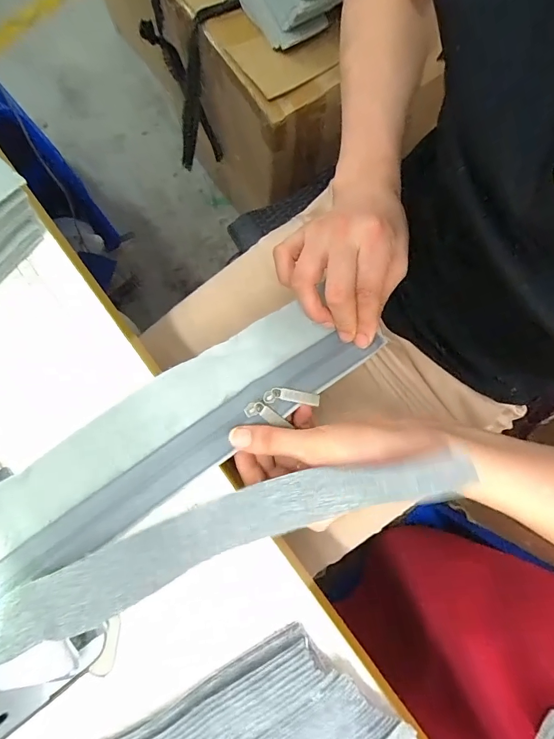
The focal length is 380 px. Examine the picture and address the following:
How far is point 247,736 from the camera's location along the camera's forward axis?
0.234 m

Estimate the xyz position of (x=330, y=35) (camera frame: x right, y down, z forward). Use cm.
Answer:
(7.8, -48.3, 53.1)

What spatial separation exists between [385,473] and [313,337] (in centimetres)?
12.3

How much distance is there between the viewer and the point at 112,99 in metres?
0.984

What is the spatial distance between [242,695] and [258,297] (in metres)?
0.361

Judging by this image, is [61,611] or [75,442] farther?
[75,442]

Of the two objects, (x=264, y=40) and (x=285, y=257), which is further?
(x=264, y=40)

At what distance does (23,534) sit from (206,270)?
836 millimetres

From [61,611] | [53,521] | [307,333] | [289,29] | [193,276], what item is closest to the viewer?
[61,611]

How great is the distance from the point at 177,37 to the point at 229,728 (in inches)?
33.26

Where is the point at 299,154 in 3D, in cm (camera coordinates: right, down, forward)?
(3.9, -37.2, 64.2)

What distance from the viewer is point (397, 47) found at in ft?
1.000

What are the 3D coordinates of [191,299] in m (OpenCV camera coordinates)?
(-0.103, -0.084, 0.451)

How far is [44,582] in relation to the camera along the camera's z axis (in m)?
0.235

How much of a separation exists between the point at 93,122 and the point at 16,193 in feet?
3.286

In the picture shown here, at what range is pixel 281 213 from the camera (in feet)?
1.952

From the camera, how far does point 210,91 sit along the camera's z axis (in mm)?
590

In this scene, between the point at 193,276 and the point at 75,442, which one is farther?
the point at 193,276

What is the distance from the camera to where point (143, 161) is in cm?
97.0

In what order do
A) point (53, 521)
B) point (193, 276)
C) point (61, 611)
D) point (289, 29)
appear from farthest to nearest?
point (193, 276)
point (289, 29)
point (53, 521)
point (61, 611)

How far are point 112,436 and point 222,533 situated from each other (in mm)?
102

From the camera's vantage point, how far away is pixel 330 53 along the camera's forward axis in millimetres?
537

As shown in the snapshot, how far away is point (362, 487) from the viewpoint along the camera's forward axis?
24.5 cm
